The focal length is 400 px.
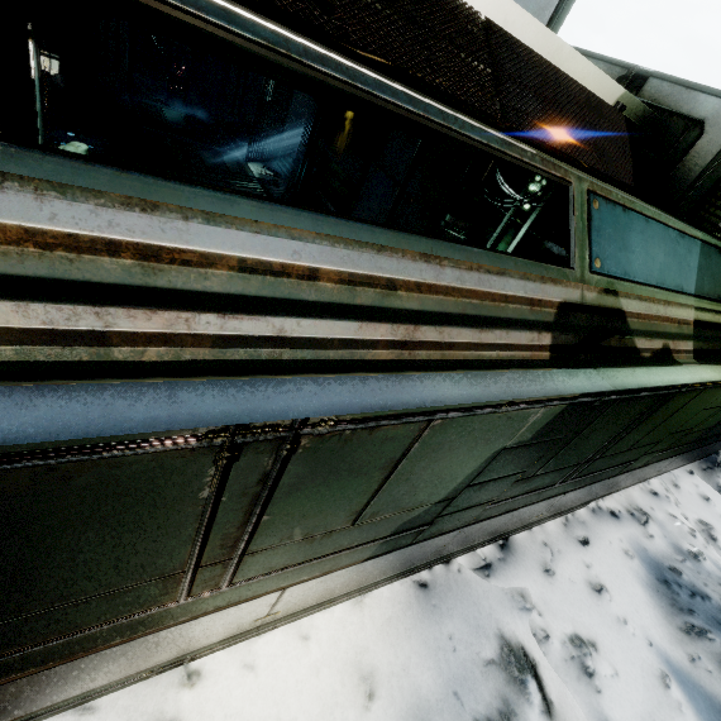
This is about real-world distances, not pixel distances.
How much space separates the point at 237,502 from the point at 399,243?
1360 millimetres

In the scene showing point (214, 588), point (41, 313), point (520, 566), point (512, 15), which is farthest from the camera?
point (520, 566)

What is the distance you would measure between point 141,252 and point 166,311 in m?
0.20

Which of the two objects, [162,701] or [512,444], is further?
[162,701]

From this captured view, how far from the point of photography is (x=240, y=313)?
1.49m

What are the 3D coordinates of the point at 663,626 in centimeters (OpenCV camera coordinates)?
(400, 353, 536)

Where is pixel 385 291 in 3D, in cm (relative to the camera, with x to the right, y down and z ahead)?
(11, -31, 188)

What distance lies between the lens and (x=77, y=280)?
120 cm

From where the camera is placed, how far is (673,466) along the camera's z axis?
24.7ft

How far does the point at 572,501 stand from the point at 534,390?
13.3 feet

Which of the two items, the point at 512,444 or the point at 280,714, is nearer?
the point at 512,444

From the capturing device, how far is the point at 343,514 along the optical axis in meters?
2.21

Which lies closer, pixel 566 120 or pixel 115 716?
pixel 115 716

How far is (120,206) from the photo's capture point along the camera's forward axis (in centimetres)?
128

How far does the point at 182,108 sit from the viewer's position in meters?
18.0

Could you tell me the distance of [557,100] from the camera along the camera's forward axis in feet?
13.4

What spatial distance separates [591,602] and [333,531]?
15.2ft

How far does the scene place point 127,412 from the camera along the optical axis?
45.3 inches

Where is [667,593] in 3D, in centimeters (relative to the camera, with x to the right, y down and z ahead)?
(433, 331, 574)

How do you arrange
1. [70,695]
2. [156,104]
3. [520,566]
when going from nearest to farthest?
[70,695], [520,566], [156,104]

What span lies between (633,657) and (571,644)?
1.05 m

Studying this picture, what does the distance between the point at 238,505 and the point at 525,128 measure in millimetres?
3827

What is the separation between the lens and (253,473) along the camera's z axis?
1524 millimetres
